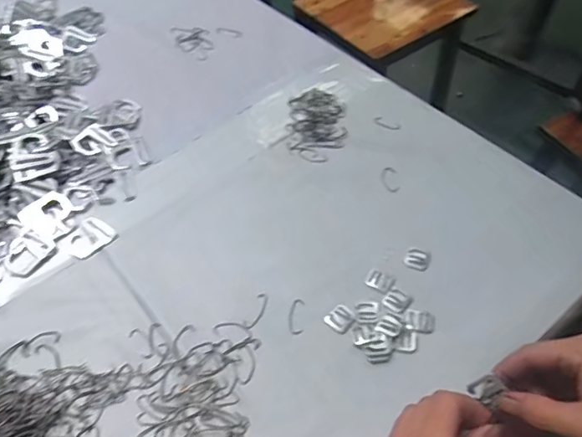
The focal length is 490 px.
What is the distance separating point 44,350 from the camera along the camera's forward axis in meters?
0.475

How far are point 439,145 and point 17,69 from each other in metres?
0.609

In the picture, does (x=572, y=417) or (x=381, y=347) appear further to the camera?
(x=381, y=347)

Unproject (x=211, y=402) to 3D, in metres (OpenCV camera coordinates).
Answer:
(-0.072, 0.167, 0.444)

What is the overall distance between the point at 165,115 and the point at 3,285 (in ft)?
0.982

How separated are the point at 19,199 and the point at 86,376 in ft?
0.807

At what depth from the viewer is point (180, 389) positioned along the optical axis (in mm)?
451

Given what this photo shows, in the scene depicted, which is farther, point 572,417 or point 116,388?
point 116,388

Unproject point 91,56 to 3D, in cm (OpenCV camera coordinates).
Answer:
(-31.6, -25.7, 75.9)

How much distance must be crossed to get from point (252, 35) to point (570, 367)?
64.4cm

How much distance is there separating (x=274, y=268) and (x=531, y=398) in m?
0.272

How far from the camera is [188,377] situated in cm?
45.8

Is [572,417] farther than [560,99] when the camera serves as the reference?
No

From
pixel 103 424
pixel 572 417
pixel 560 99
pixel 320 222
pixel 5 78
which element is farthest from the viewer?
pixel 560 99

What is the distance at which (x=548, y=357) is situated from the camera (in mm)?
327

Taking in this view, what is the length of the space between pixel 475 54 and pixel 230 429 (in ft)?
4.367

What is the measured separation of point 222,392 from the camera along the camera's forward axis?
0.449 m

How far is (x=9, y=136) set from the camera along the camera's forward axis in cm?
59.7

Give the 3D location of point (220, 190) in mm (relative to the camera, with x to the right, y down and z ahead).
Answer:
(-87, -34, 595)

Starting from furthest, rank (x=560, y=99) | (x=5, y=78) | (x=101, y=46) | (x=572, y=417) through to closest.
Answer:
(x=560, y=99) > (x=101, y=46) > (x=5, y=78) > (x=572, y=417)

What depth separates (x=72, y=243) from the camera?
553mm

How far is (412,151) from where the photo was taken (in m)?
0.626

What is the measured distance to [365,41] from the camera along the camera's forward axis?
3.394 ft
